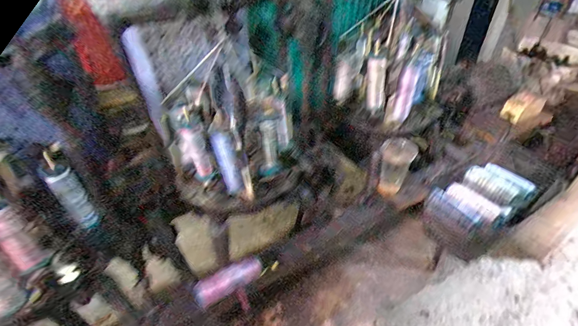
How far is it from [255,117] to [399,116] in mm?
383

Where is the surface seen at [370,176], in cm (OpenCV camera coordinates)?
(22.8, 3.8, 90.1)

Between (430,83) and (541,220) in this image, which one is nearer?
(430,83)

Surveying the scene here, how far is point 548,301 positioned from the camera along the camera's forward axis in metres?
1.236

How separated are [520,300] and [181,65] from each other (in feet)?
4.802

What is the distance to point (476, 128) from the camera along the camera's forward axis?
3.332 ft

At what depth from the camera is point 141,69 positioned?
2.611 feet

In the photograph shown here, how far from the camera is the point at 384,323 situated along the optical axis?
1244 mm

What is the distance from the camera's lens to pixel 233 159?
2.046ft

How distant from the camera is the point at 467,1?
175.7 cm

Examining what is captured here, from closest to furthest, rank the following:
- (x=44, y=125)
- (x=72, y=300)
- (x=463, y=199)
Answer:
1. (x=72, y=300)
2. (x=44, y=125)
3. (x=463, y=199)

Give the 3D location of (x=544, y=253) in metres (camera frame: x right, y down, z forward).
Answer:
(1.033, 0.366, 1.302)

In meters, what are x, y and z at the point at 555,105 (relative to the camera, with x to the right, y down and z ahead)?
(1.677, -0.363, 2.024)

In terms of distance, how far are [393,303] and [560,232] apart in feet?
2.295

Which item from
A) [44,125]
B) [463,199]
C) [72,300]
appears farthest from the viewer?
[463,199]

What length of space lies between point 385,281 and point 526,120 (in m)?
0.815

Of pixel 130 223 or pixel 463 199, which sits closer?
pixel 130 223

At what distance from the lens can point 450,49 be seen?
189.3cm

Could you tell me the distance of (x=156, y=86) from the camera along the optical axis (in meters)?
0.866

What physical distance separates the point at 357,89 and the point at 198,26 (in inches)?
18.51

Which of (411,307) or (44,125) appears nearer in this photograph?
(44,125)

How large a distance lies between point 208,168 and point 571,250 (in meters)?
1.582

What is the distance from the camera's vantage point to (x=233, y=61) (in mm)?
863
